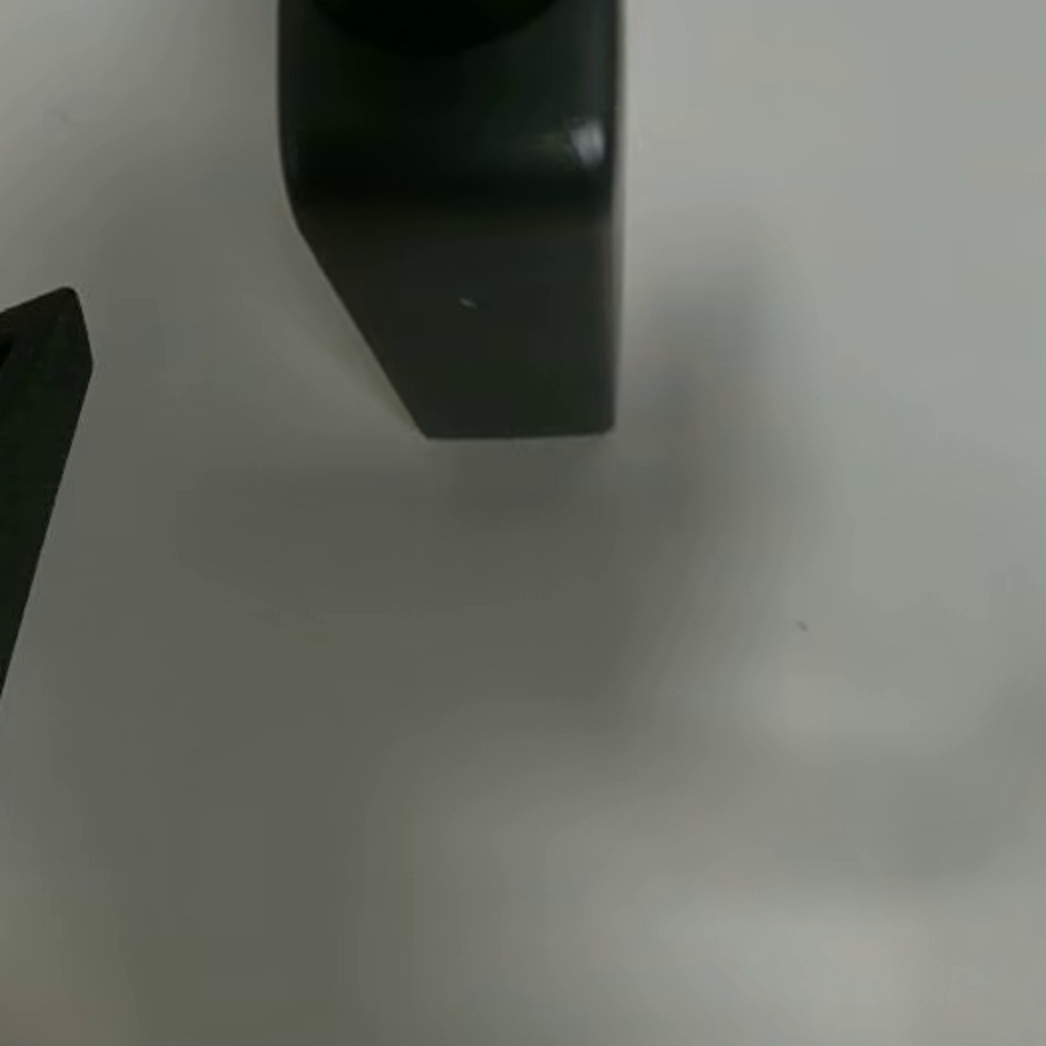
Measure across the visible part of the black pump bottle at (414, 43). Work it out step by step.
Physical span ≈ 3.5 cm
Opposite edges: (277, 58), (621, 22)
Span in the image = √((621 − 277)² + (58 − 22)²) = 346 px
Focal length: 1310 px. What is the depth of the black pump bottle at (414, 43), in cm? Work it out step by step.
Depth = focal length × physical span ÷ span in the image = 1310 × 3.5 ÷ 346 = 13.3 cm
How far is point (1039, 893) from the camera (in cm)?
21.2
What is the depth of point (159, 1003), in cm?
21.8
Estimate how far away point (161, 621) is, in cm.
24.2
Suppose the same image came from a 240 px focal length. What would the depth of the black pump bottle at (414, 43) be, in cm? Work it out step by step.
Depth = focal length × physical span ÷ span in the image = 240 × 3.5 ÷ 346 = 2.4 cm
